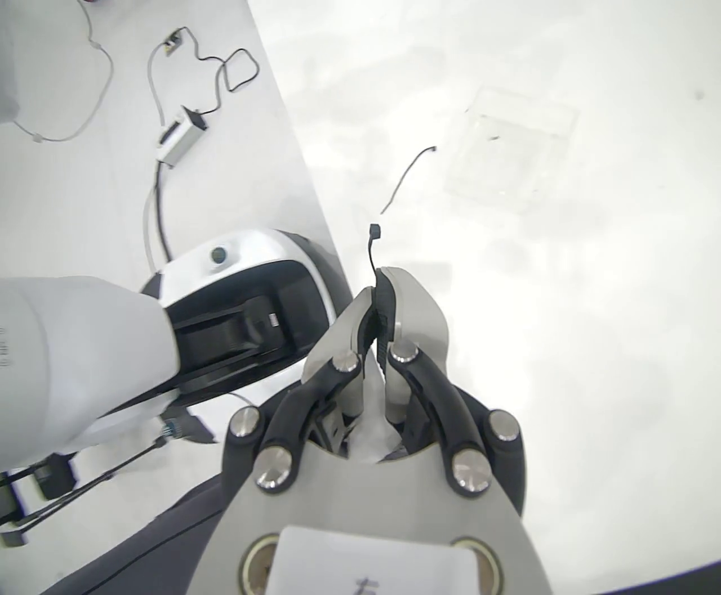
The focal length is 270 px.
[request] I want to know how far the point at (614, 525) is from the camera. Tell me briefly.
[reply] It's 258 mm away.
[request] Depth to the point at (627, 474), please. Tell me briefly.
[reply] Around 256 mm.
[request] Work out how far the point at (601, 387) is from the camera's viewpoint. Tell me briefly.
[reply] 264 mm.
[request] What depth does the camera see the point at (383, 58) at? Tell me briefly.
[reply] 315 mm.
